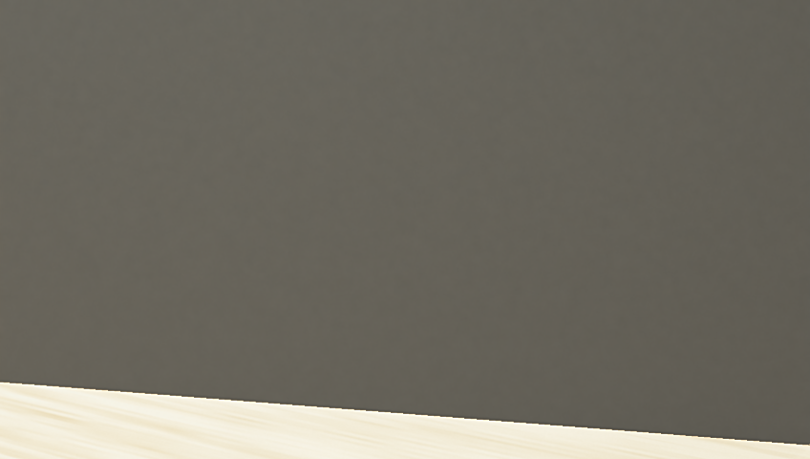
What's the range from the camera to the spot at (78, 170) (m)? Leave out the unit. 0.38
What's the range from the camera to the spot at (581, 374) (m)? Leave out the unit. 0.37
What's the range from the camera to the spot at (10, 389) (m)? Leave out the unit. 0.43
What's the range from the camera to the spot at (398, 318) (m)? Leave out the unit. 0.37
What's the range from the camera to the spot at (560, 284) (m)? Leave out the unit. 0.35
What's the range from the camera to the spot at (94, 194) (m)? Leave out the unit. 0.38
